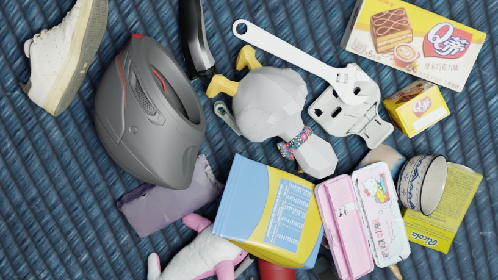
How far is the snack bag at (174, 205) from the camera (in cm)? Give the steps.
Opposite edges: (127, 220), (213, 173)
Physical span ≈ 18.9 cm
Span in pixels = √((213 - 127)² + (220 - 173)²) = 98 px
Focal length ≈ 560 px
Distance = focal length · physical span / span in pixels = 560 · 18.9 / 98 = 108.0 cm
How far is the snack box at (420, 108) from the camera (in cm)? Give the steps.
Opposite edges: (392, 121), (440, 92)
Physical span ≈ 10.4 cm
Span in pixels = √((440 - 392)² + (121 - 92)²) = 56 px
Distance = focal length · physical span / span in pixels = 560 · 10.4 / 56 = 104.0 cm
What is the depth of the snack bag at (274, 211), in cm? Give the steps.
Opposite edges: (221, 196), (323, 234)
Physical span ≈ 19.9 cm
Span in pixels = √((323 - 221)² + (234 - 196)²) = 109 px
Distance = focal length · physical span / span in pixels = 560 · 19.9 / 109 = 102.2 cm
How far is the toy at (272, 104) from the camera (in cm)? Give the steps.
Opposite edges: (207, 87), (338, 162)
Physical span ≈ 26.4 cm
Span in pixels = √((338 - 207)² + (162 - 87)²) = 151 px
Distance = focal length · physical span / span in pixels = 560 · 26.4 / 151 = 97.9 cm
